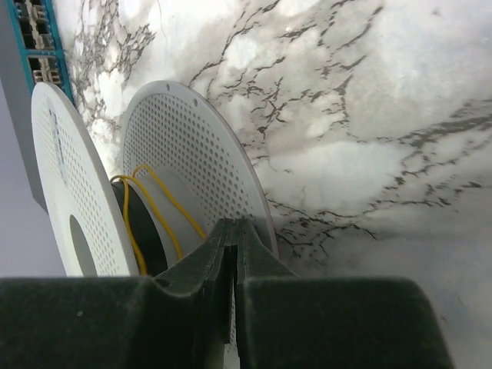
Compute the lateral displacement of the white perforated spool at <78, 191> from the center of the fingertips.

2.8 inches left

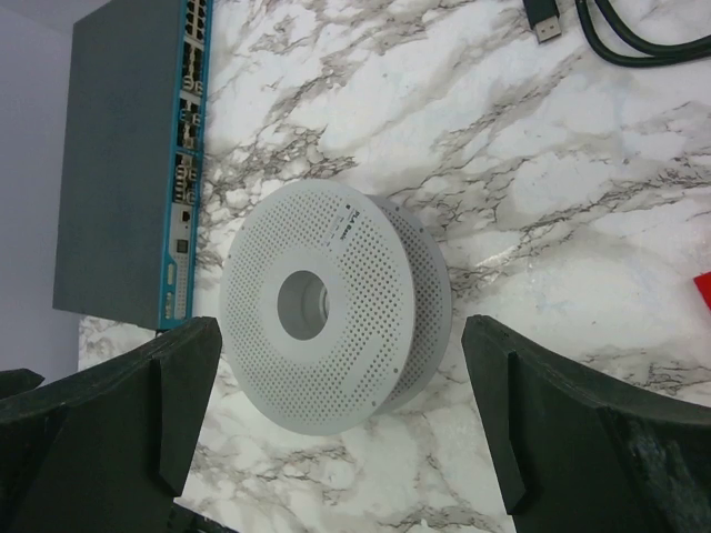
Compute the lateral displacement of the white perforated spool at <319, 383> from the center of the fingertips.

0.9 inches left

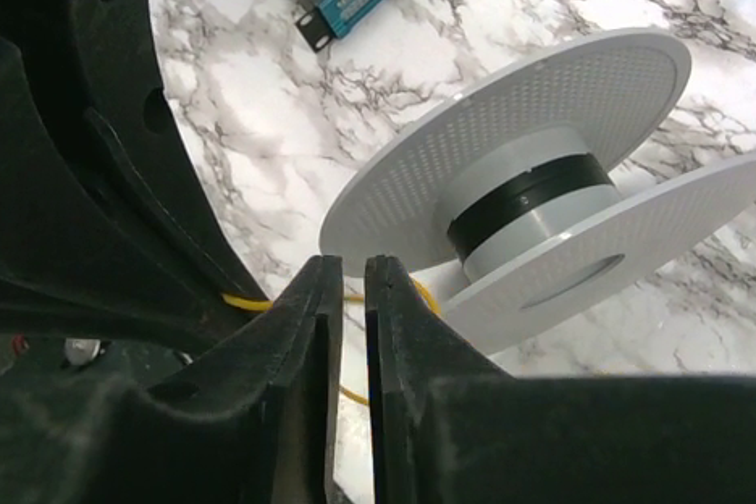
Compute the lateral displacement of the spool at <496, 183> from the center of the fingertips.

2.3 inches right

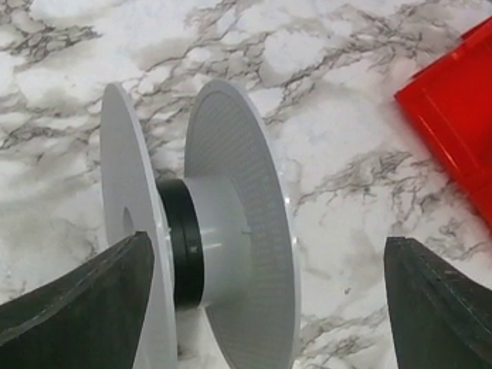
Compute the lateral displacement of the spool from the center of the fingertips.

1.5 inches left

